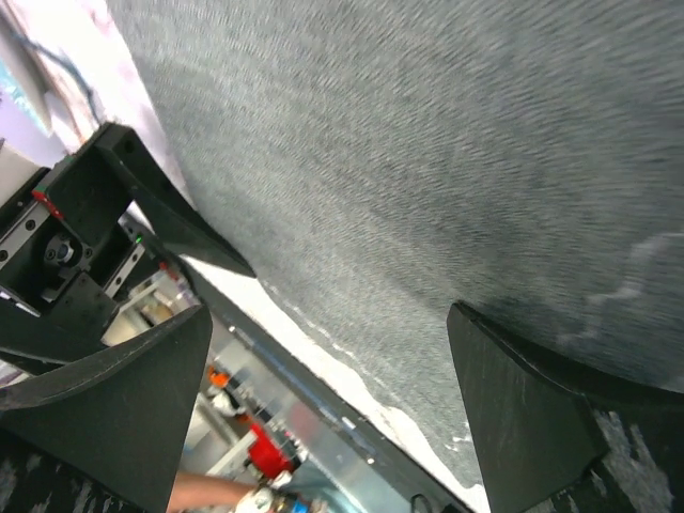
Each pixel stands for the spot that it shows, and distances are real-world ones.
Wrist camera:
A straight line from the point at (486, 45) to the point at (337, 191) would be 8.3 centimeters long.
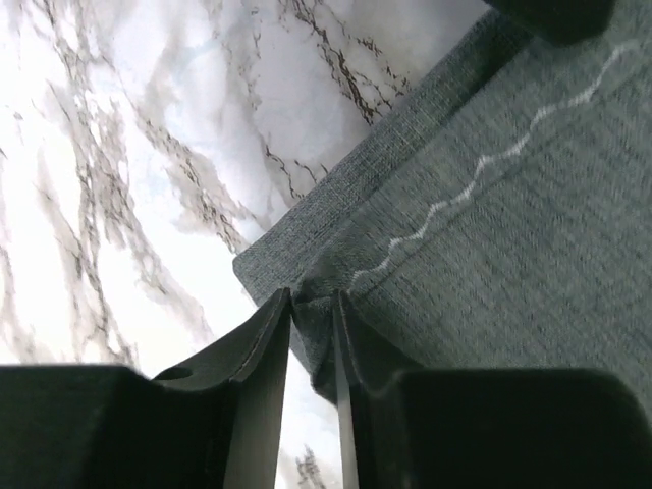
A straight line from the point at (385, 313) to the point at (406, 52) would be 10.6 centimeters long.
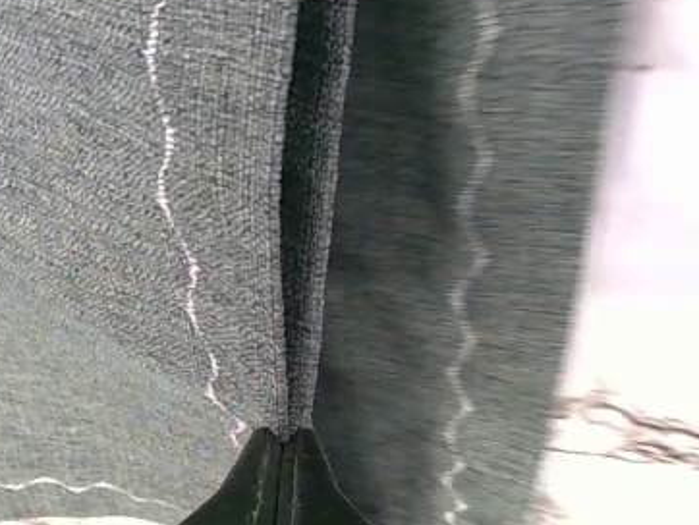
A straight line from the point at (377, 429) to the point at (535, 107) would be 9.5 centimeters long.
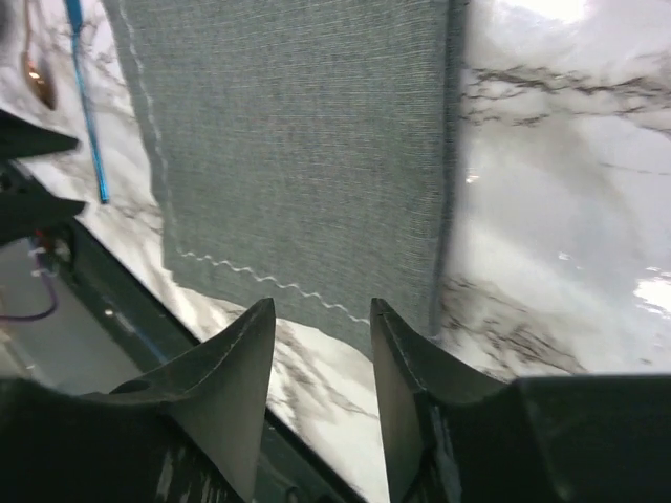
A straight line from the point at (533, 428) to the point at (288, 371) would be 30.9 centimeters long.
